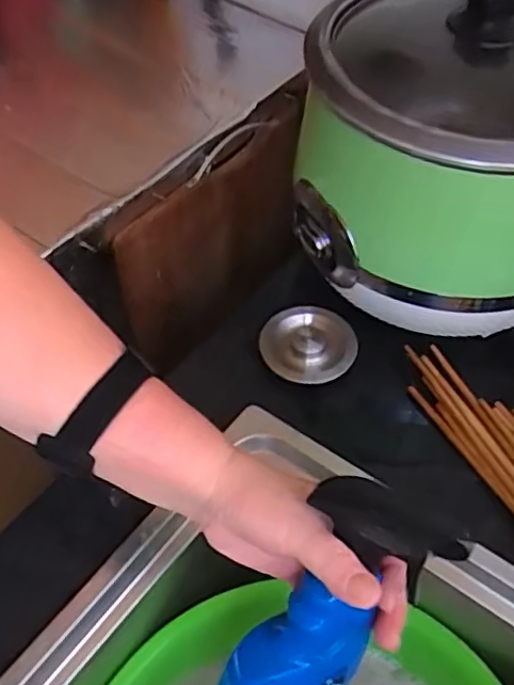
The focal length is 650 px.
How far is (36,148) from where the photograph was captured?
75.1 cm

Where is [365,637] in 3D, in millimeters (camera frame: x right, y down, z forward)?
(66, 181, 380)

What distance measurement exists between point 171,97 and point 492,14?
46.6 cm

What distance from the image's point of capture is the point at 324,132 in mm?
519

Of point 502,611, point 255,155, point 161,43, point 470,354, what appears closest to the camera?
point 502,611

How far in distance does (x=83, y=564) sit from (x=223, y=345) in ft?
0.78

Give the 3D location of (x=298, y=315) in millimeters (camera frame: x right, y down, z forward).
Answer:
(38, -24, 591)

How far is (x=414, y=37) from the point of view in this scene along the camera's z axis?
20.66 inches

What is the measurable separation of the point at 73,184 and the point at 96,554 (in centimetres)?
39.8

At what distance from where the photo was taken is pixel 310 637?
36.2cm

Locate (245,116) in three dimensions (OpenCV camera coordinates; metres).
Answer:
(-0.012, -0.271, 0.809)

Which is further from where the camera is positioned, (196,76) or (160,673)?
(196,76)

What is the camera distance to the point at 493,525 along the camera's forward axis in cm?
48.7

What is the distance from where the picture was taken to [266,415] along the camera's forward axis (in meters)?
0.53

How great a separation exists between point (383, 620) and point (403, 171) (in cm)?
33.9

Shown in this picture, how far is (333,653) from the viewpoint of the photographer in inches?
14.57

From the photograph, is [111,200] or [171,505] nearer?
[171,505]

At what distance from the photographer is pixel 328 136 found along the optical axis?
0.52 meters

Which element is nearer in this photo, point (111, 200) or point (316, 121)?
point (316, 121)

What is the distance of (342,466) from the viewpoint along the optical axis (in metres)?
0.51

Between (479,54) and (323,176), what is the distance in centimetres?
15.0

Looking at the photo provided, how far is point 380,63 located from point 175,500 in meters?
0.39

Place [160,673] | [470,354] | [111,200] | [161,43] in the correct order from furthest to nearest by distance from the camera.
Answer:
[161,43] > [111,200] > [470,354] > [160,673]
